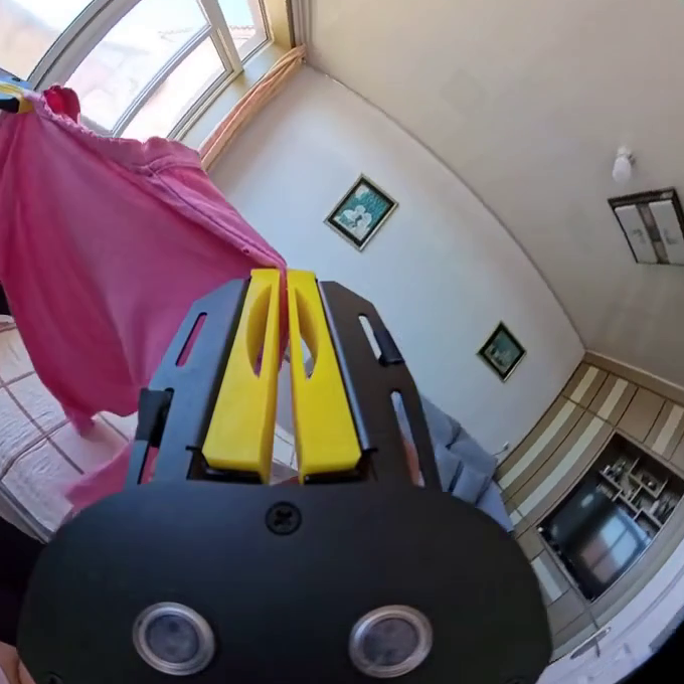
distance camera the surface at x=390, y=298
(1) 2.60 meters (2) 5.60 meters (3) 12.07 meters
(1)
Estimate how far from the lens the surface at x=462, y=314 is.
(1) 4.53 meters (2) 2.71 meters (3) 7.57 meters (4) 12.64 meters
(2)
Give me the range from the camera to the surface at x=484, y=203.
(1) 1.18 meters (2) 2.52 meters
(2)
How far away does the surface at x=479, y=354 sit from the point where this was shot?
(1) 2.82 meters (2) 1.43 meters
(1)
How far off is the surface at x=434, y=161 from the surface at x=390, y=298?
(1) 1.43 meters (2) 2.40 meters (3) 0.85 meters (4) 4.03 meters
(1)
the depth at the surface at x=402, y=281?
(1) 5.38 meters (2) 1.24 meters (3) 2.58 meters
(3)
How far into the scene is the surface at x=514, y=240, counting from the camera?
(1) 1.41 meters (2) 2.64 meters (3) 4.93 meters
(2)
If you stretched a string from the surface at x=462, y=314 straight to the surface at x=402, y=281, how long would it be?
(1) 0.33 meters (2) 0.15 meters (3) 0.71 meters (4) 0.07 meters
(3)
